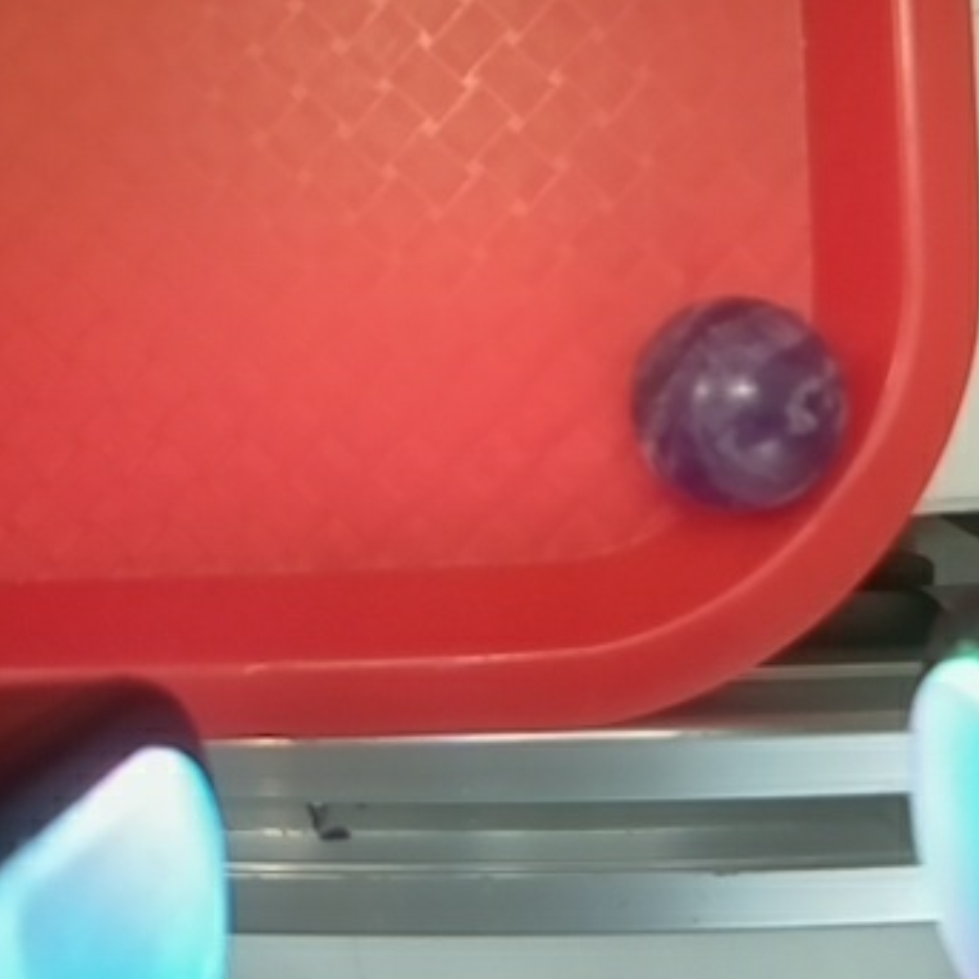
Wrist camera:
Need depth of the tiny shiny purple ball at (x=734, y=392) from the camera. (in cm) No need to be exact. Approximately 11 centimetres.
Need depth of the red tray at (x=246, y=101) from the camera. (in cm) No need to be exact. Approximately 13 centimetres.
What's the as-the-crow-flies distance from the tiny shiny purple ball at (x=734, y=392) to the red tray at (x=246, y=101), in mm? Somewhere around 78 millimetres.
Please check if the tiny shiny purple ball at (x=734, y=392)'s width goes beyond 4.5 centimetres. No
